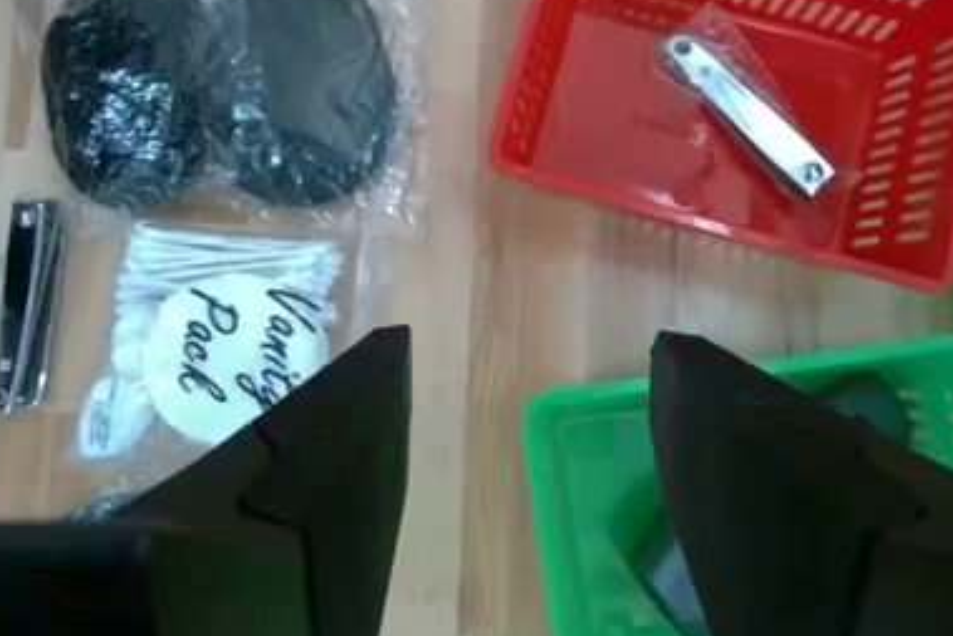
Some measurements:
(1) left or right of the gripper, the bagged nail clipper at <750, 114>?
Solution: right
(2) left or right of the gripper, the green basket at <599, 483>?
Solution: right
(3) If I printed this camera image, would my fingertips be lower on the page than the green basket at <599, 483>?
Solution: no
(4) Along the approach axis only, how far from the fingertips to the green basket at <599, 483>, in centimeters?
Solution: 14.7 centimeters
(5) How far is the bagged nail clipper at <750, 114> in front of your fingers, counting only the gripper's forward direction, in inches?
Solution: 8.1 inches
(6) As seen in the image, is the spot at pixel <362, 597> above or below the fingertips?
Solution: below
